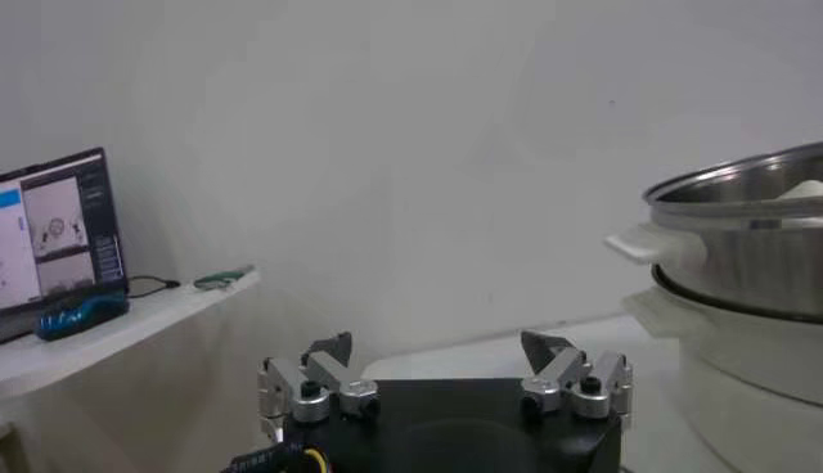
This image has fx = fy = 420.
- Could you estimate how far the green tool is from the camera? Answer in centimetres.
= 56.0
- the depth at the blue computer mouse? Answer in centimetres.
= 44.2
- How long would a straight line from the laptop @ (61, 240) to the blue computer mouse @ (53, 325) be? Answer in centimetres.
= 35.6
